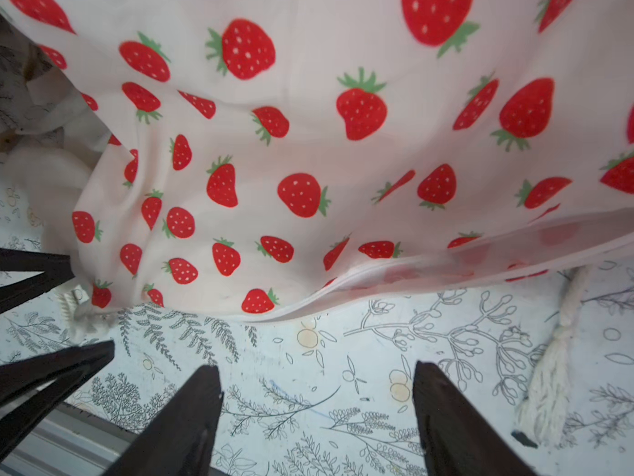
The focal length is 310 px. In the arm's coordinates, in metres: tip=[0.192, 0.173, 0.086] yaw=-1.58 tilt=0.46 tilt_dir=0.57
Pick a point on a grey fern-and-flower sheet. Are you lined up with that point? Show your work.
Grey fern-and-flower sheet: at (316, 425)
Going straight down, the gripper lands at: (353, 301)
Error right in the picture ≈ -0.023 m
Error up in the picture ≈ -0.079 m
Picture right, in the arm's axes = (cos(yaw), sin(yaw)) = (cos(-1.58), sin(-1.58)) = (-0.009, -1.000)
Picture up, in the arm's axes = (-sin(yaw), cos(yaw)) = (1.000, -0.009)
Move = error right * picture right + error up * picture up = -0.023 * (-0.009, -1.000) + (-0.079) * (1.000, -0.009) = (-0.079, 0.024) m
Target = tip + move = (0.192, 0.173) + (-0.079, 0.024) = (0.113, 0.197) m
Distance to move = sqrt((-0.079)^2 + 0.024^2) = 0.083 m
Lined up (within 0.02 m)? 0.083 >= 0.02, so no
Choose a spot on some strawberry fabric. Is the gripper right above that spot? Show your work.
Strawberry fabric: at (386, 118)
Going straight down, the gripper lands at: (353, 301)
Error right in the picture ≈ 0.018 m
Error up in the picture ≈ 0.079 m
Picture right, in the arm's axes = (cos(yaw), sin(yaw)) = (cos(-1.58), sin(-1.58)) = (-0.009, -1.000)
Picture up, in the arm's axes = (-sin(yaw), cos(yaw)) = (1.000, -0.009)
Move = error right * picture right + error up * picture up = 0.018 * (-0.009, -1.000) + 0.079 * (1.000, -0.009) = (0.079, -0.019) m
Target = tip + move = (0.192, 0.173) + (0.079, -0.019) = (0.271, 0.154) m
Distance to move = sqrt(0.079^2 + (-0.019)^2) = 0.081 m
Lined up (within 0.02 m)? 0.081 >= 0.02, so no
